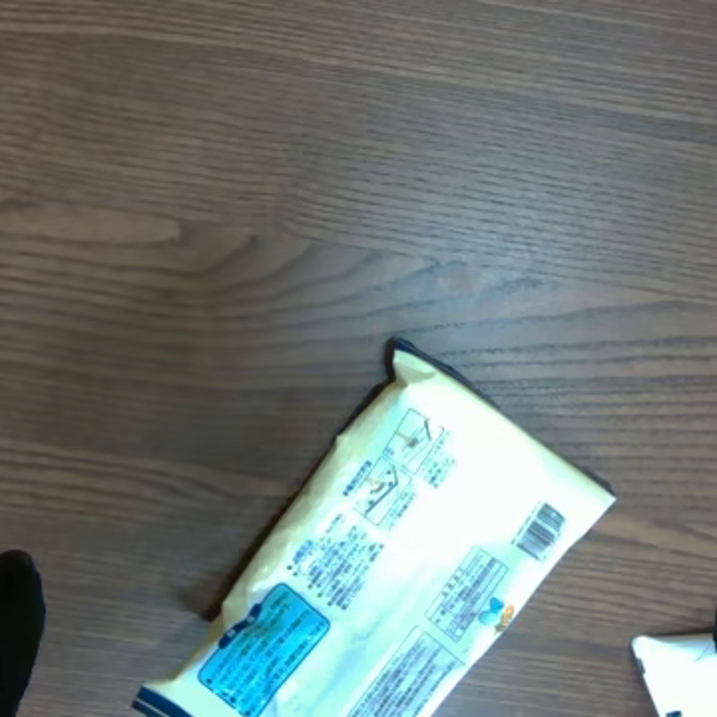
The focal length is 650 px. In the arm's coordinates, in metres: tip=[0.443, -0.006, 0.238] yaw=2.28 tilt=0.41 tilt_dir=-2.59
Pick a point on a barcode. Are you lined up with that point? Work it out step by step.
Barcode: pixel (540, 534)
Spot straight below the gripper: (334, 399)
Offset right in the picture ≈ 0.098 m
Offset up in the picture ≈ -0.059 m
Picture right, in the arm's axes = (cos(yaw), sin(yaw)) = (cos(2.28), sin(2.28)) = (-0.651, 0.759)
Picture up, in the arm's axes = (-sin(yaw), cos(yaw)) = (-0.759, -0.651)
Move = offset right · picture right + offset up · picture up = 0.098 · (-0.651, 0.759) + (-0.059) · (-0.759, -0.651) = (-0.019, 0.113) m
Goal = tip + move = (0.443, -0.006) + (-0.019, 0.113) = (0.424, 0.107) m
Distance to move = √((-0.019)² + 0.113²) = 0.115 m
Lined up (within 0.02 m)? 0.115 ≥ 0.02, so no
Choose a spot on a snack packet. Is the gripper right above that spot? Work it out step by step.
Snack packet: pixel (439, 514)
Spot straight below the gripper: (334, 399)
Offset right in the picture ≈ 0.052 m
Offset up in the picture ≈ -0.054 m
Picture right, in the arm's axes = (cos(yaw), sin(yaw)) = (cos(2.28), sin(2.28)) = (-0.651, 0.759)
Picture up, in the arm's axes = (-sin(yaw), cos(yaw)) = (-0.759, -0.651)
Move = offset right · picture right + offset up · picture up = 0.052 · (-0.651, 0.759) + (-0.054) · (-0.759, -0.651) = (0.007, 0.075) m
Goal = tip + move = (0.443, -0.006) + (0.007, 0.075) = (0.450, 0.069) m
Distance to move = √(0.007² + 0.075²) = 0.075 m
Lined up (within 0.02 m)? 0.075 ≥ 0.02, so no
